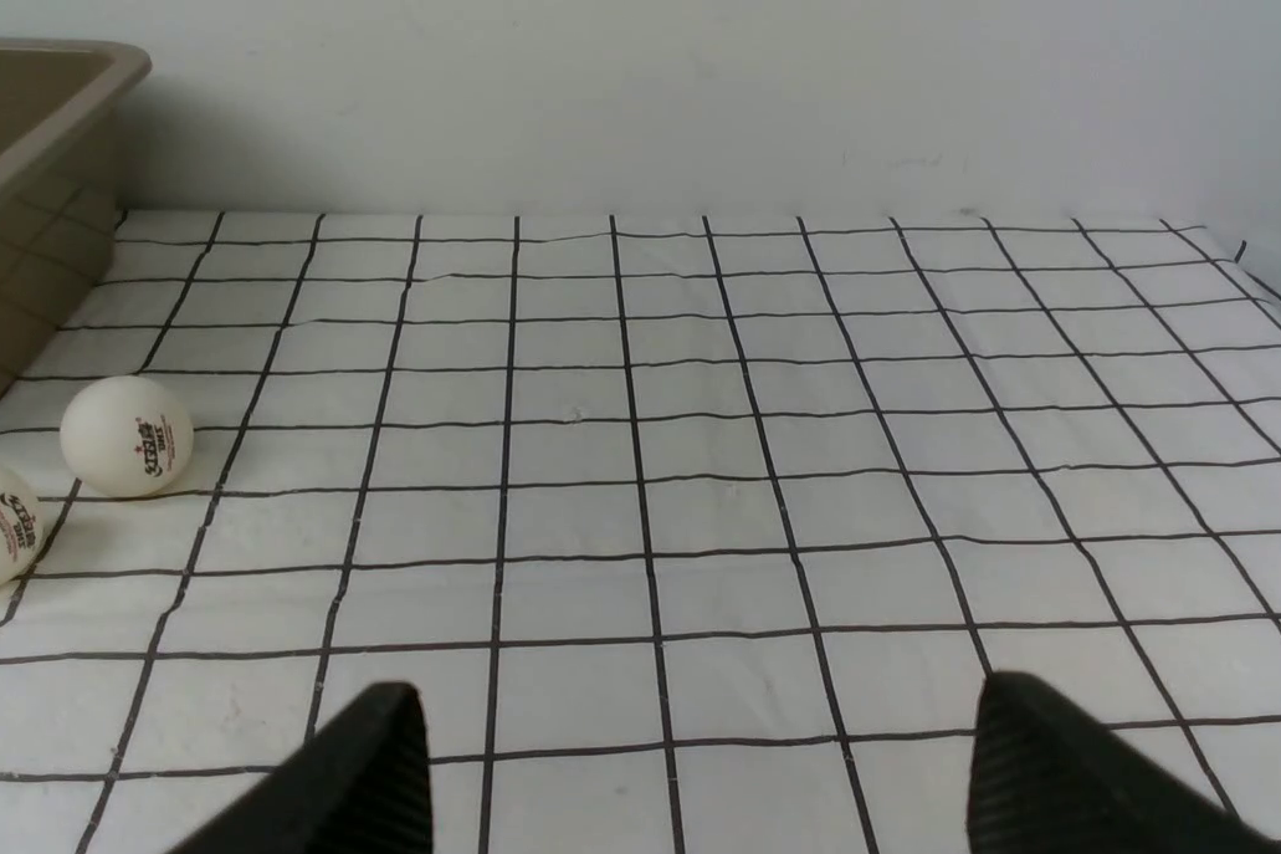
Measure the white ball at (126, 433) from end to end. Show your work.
Actual span ≈ 3.9 cm
Opposite edges: (126, 377), (126, 496)
Apparent span = 496 - 377 = 119 px
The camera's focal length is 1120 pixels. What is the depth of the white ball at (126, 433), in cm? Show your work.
Distance = focal length × actual span / apparent span = 1120 × 3.9 / 119 = 36.7 cm
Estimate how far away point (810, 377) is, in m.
0.451
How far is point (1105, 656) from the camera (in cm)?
32.9
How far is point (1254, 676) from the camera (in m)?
0.324
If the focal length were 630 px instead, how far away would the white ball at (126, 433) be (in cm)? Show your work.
Distance = focal length × actual span / apparent span = 630 × 3.9 / 119 = 20.6 cm
